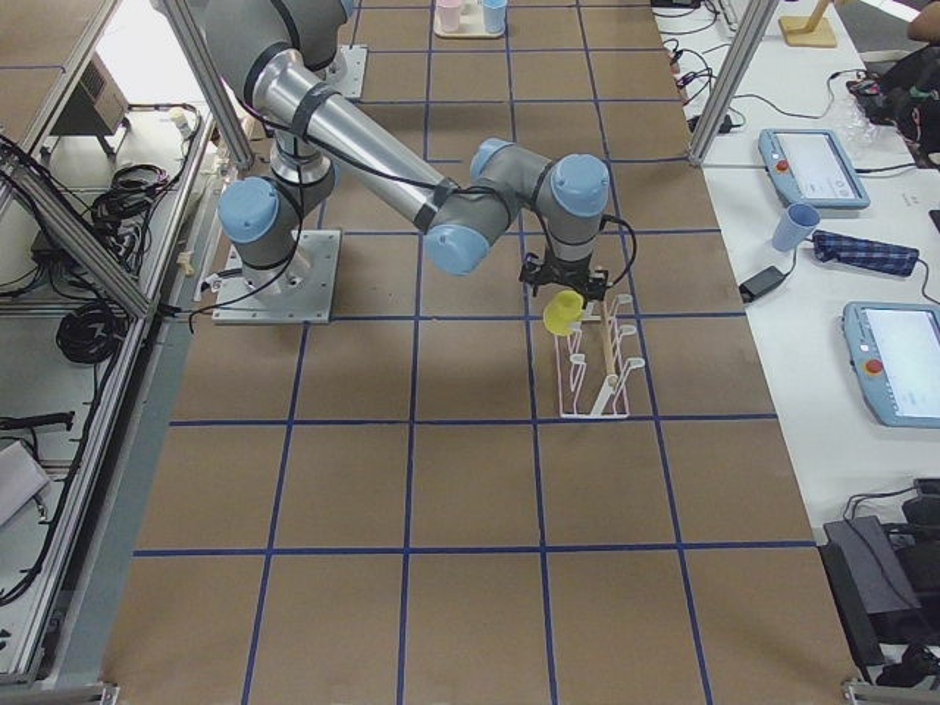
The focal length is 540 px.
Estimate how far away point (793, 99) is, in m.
1.657
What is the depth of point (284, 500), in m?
0.988
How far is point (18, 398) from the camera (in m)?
1.794
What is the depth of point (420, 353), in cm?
114.0
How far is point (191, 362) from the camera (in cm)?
113.2
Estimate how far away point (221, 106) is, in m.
1.252
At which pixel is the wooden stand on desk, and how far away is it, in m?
(812, 31), 1.796 m
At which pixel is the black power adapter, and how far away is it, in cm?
(767, 278), 129.6 cm
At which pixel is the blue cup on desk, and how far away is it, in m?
(796, 222), 1.294 m
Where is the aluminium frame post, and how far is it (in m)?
(752, 40), 1.113 m
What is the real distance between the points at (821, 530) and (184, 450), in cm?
121.5
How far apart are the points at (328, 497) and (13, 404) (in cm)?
147.7
